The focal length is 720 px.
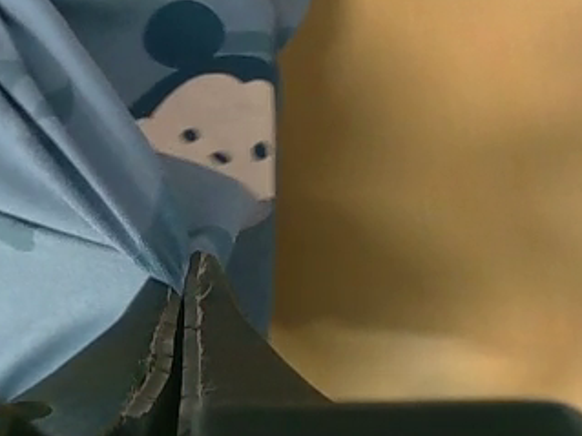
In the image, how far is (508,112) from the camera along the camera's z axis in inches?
13.68

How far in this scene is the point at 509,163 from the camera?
354 mm

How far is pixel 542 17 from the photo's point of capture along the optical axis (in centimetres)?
32.5

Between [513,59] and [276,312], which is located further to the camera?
[276,312]

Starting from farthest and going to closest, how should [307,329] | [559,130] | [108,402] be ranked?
[307,329] > [559,130] > [108,402]

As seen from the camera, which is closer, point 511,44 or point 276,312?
point 511,44

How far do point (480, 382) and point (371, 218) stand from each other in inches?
4.09

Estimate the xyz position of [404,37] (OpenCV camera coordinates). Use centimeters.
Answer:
(5.7, -9.2, 36.9)

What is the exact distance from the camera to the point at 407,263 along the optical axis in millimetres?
408

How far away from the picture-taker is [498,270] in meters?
0.374

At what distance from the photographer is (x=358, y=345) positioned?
17.56 inches

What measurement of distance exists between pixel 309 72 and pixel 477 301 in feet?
0.507

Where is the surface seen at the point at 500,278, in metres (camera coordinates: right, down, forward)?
(0.104, 0.029, 0.374)

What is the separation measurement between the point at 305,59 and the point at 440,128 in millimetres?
90

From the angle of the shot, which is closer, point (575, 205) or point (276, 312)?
point (575, 205)

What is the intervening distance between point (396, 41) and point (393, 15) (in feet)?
0.043

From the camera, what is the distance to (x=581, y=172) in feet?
1.097

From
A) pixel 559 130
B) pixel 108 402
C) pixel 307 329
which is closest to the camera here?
pixel 108 402

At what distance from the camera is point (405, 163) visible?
1.281ft

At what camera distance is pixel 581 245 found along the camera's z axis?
344 mm

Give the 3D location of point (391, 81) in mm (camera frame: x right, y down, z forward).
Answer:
(52, -72, 381)

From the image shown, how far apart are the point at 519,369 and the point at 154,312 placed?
1.025ft

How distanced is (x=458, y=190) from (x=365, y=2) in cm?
10.8
